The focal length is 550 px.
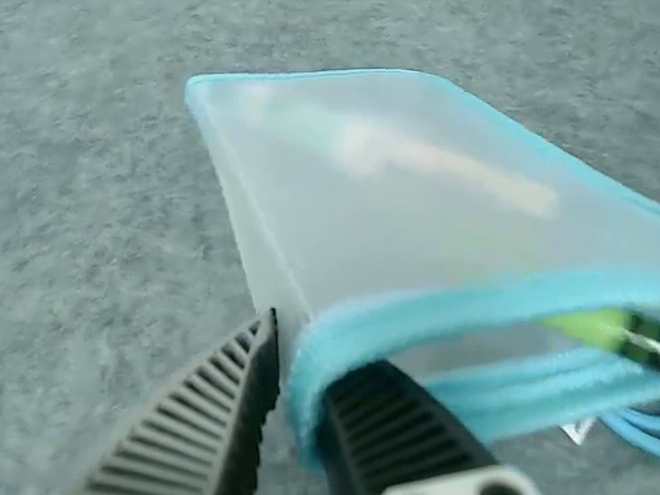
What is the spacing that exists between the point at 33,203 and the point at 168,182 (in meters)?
0.054

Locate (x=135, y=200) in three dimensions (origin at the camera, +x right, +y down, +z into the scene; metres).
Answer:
(-0.082, -0.020, 0.237)

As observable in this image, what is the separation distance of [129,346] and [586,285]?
5.95 inches

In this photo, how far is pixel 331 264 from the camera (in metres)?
0.176

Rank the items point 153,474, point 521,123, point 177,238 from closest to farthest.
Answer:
point 153,474
point 177,238
point 521,123

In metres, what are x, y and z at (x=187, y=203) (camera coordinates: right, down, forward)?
(-0.060, -0.019, 0.237)

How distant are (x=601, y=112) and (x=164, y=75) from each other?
0.746ft

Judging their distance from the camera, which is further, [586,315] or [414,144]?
[414,144]

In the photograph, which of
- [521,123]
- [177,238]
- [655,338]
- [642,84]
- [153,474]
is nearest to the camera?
[153,474]

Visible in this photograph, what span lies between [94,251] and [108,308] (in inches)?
1.10

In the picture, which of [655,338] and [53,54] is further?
[53,54]

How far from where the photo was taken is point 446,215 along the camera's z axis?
204mm

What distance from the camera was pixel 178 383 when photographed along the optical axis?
0.343 feet

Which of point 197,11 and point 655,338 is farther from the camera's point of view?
point 197,11

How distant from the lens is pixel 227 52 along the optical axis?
0.298m

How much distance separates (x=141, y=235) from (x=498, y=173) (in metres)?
0.148

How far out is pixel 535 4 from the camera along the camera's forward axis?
344mm

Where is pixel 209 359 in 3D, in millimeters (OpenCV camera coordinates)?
(-24, 23, 113)

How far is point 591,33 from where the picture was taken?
329mm

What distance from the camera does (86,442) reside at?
0.592 ft

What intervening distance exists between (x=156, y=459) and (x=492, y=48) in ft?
0.976

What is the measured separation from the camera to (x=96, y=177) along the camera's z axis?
0.800 feet

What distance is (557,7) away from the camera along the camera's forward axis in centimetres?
34.3
